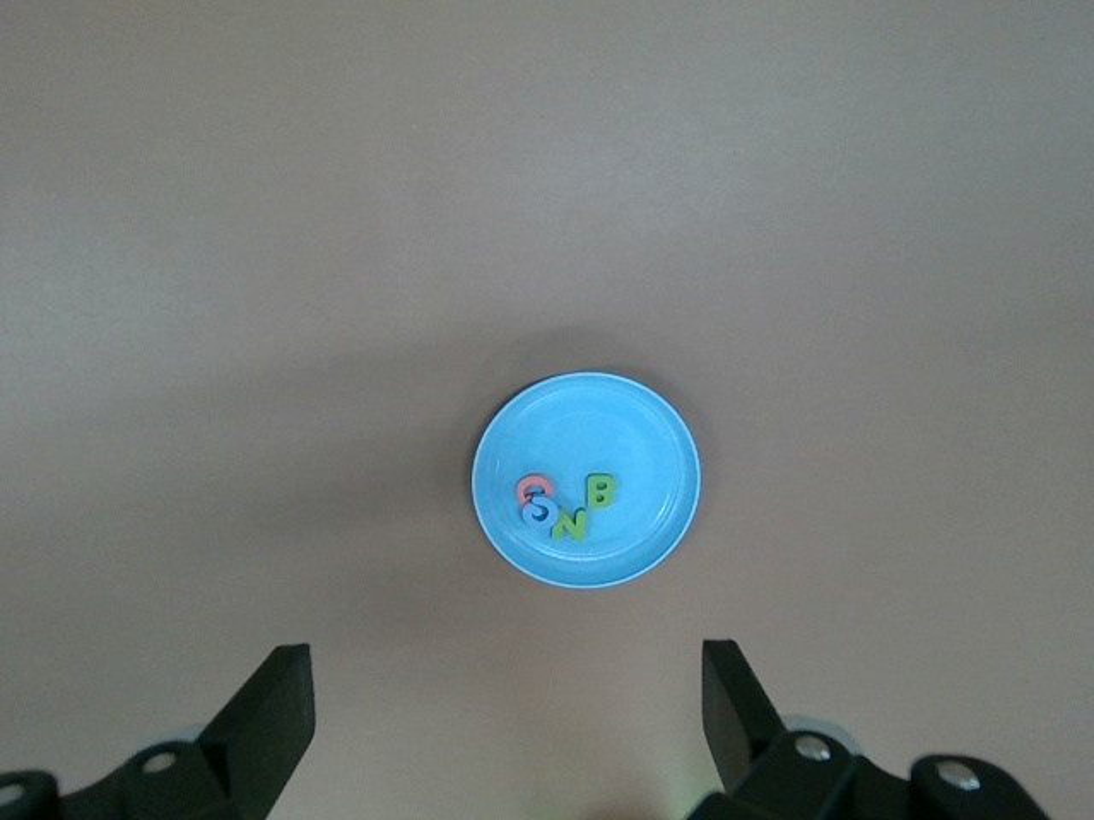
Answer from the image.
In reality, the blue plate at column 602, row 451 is 20 cm wide.
